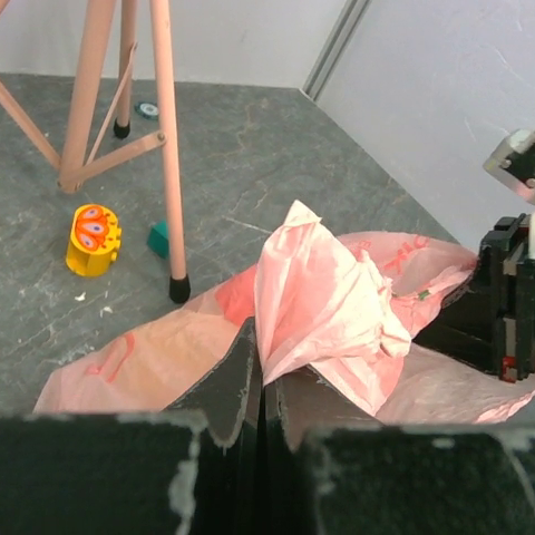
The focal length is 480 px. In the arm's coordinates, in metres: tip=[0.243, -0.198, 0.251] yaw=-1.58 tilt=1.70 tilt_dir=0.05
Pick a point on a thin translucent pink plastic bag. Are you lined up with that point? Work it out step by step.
Thin translucent pink plastic bag: pixel (331, 290)
Where the gripper would land if it went straight down: (265, 328)
Gap right in the picture ≈ 0.005 m
Gap up in the picture ≈ -0.012 m (measured parallel to the ground, though from here the point appears above the landing spot)
Picture right, in the arm's axes = (cos(yaw), sin(yaw)) = (cos(-1.58), sin(-1.58)) = (-0.009, -1.000)
Picture up, in the arm's axes = (-sin(yaw), cos(yaw)) = (1.000, -0.009)
Move = gap right × picture right + gap up × picture up = 0.005 × (-0.009, -1.000) + (-0.012) × (1.000, -0.009) = (-0.012, -0.005) m
Goal = tip + move = (0.243, -0.198) + (-0.012, -0.005) = (0.231, -0.203) m
Distance to move = √((-0.012)² + (-0.005)²) = 0.013 m
Lined up (within 0.02 m)? 0.013 < 0.02, so yes
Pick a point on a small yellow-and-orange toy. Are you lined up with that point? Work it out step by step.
Small yellow-and-orange toy: pixel (95, 231)
Where the gripper would land if it went straight down: (265, 328)
Gap right in the picture ≈ -0.084 m
Gap up in the picture ≈ 0.245 m
Picture right, in the arm's axes = (cos(yaw), sin(yaw)) = (cos(-1.58), sin(-1.58)) = (-0.009, -1.000)
Picture up, in the arm's axes = (-sin(yaw), cos(yaw)) = (1.000, -0.009)
Move = gap right × picture right + gap up × picture up = -0.084 × (-0.009, -1.000) + 0.245 × (1.000, -0.009) = (0.246, 0.082) m
Goal = tip + move = (0.243, -0.198) + (0.246, 0.082) = (0.489, -0.116) m
Distance to move = √(0.246² + 0.082²) = 0.259 m
Lined up (within 0.02 m)? 0.259 ≥ 0.02, so no
